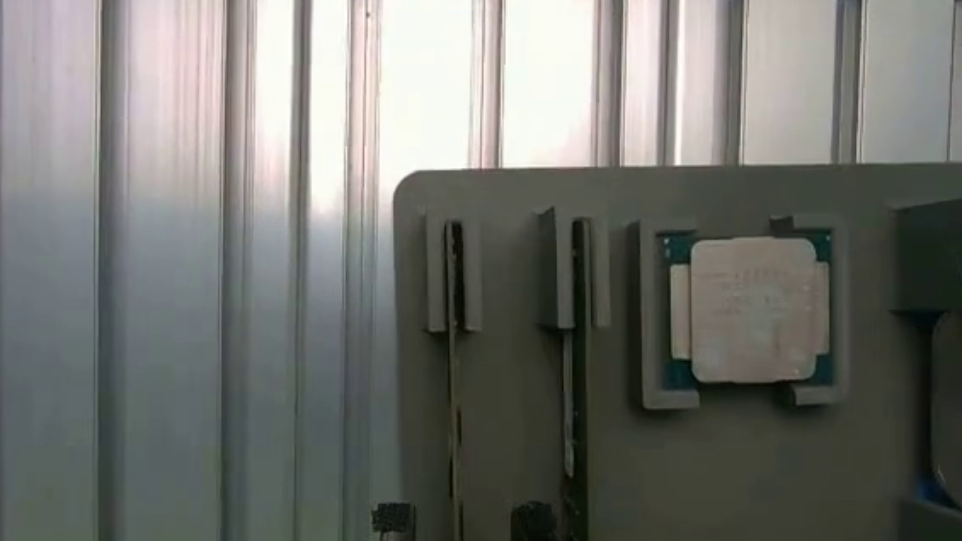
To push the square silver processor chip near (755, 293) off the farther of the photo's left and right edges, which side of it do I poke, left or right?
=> Right.
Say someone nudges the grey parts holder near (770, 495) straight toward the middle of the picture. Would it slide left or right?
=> Left.
